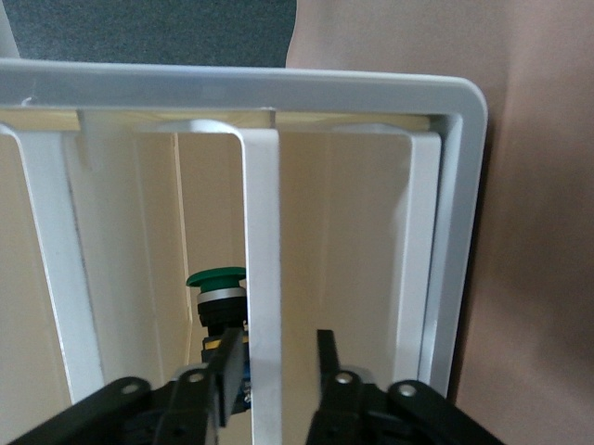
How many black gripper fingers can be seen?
Two

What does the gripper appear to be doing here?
Reaching for an item in a bin

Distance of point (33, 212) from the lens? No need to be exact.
11 cm

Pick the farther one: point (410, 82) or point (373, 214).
Point (373, 214)

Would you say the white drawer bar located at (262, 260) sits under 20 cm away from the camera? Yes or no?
Yes

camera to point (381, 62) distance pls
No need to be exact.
23 cm

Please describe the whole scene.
A pale plastic container with a rounded grey-white rim and upright white dividers fills much of the view. A part with a green mushroom-shaped cap and a black body is inside, partly hidden by a divider, and black gripper fingers reach in from the bottom edge. Outside the container are a pinkish-brown surface on the right and a dark grey-green textured area at the top.

